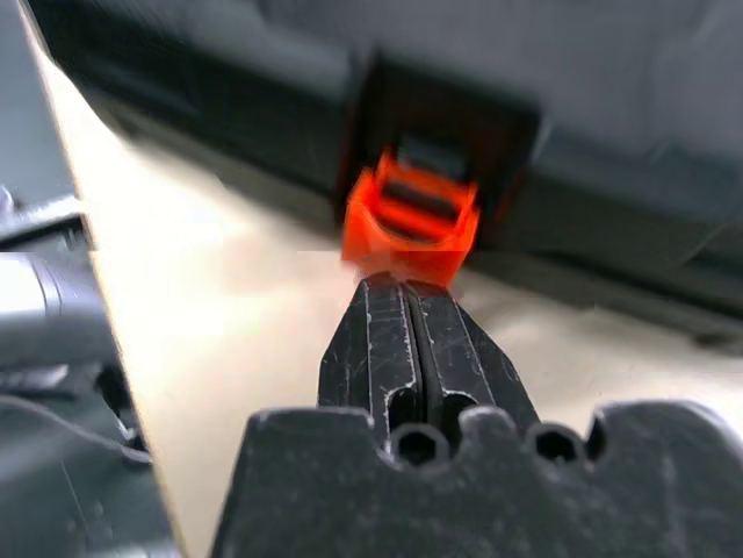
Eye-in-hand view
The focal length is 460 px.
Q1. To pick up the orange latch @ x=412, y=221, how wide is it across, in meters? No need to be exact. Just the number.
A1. 0.03

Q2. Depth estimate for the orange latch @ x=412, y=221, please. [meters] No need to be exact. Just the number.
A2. 0.10

